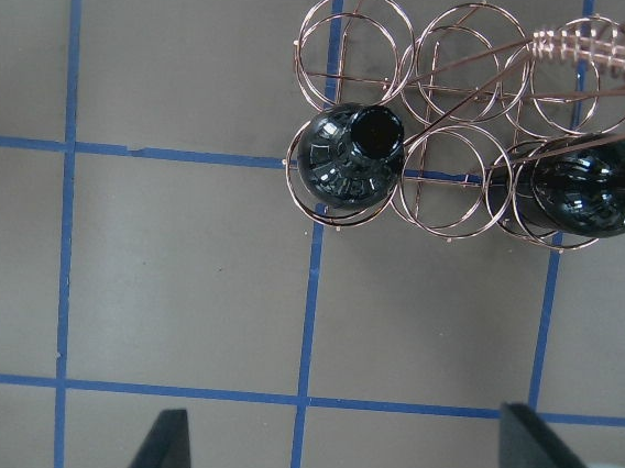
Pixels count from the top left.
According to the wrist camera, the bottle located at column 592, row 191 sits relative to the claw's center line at 67 millimeters up.
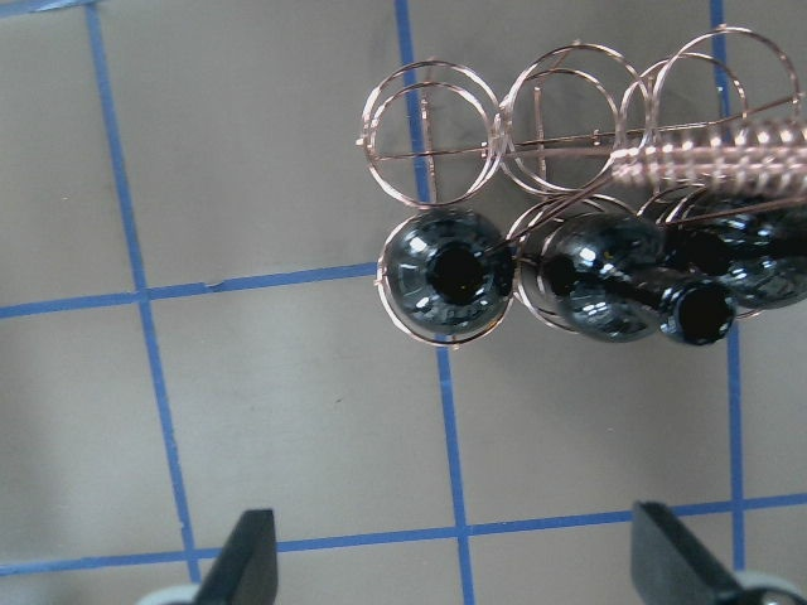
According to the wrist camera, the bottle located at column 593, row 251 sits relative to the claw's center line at 72 millimeters up.
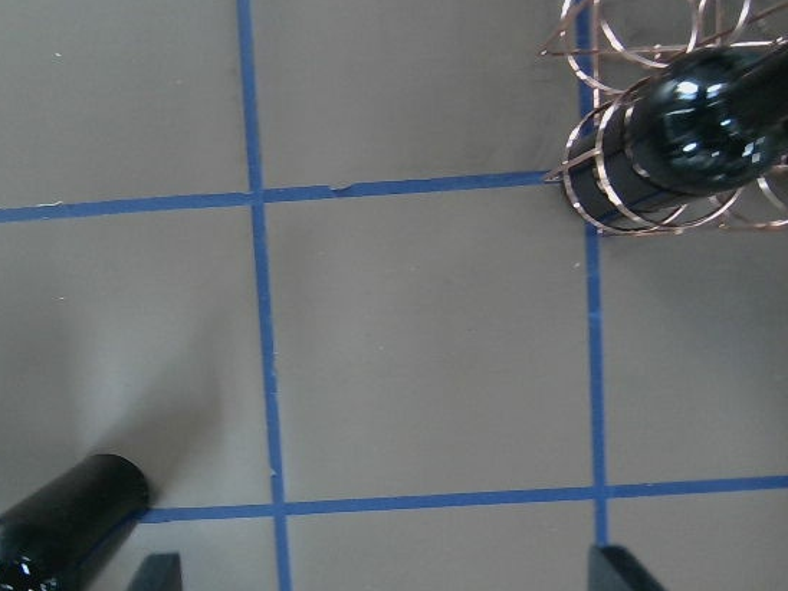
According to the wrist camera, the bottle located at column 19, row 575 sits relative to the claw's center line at 92 millimeters down.
